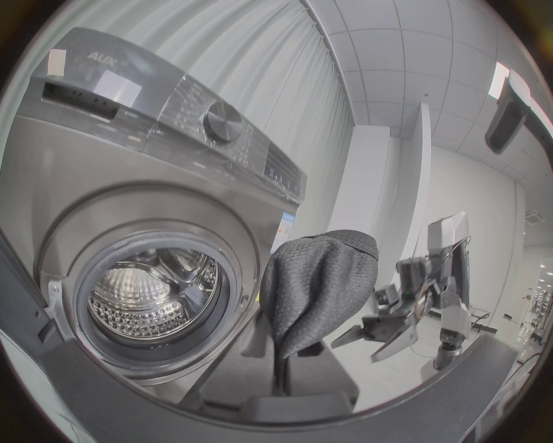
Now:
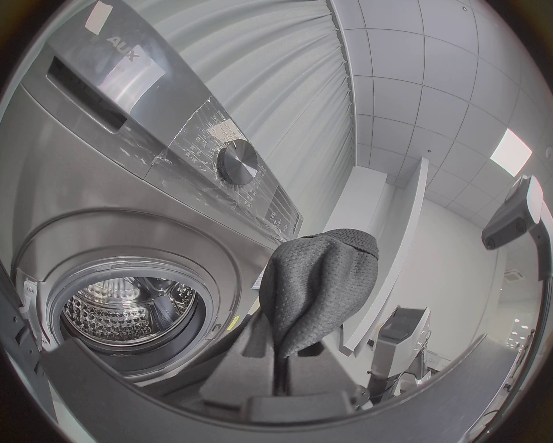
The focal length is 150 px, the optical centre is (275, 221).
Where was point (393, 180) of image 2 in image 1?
[397, 132]
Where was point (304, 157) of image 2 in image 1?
[299, 125]
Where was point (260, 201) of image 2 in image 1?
[254, 157]
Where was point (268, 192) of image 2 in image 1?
[261, 149]
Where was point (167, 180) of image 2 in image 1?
[163, 149]
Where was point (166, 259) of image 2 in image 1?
[178, 228]
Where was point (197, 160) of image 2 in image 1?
[185, 126]
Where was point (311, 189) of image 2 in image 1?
[314, 157]
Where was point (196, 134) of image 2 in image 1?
[179, 105]
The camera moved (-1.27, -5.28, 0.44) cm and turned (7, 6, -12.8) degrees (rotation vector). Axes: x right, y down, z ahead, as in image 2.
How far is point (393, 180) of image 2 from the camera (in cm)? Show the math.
Match in image 1: (397, 132)
Lens distortion: too large to triangulate
Depth by eye ≈ 243.4 cm
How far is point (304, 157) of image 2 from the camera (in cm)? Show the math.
Match in image 1: (299, 125)
Lens distortion: too large to triangulate
Depth by eye ≈ 121.9 cm
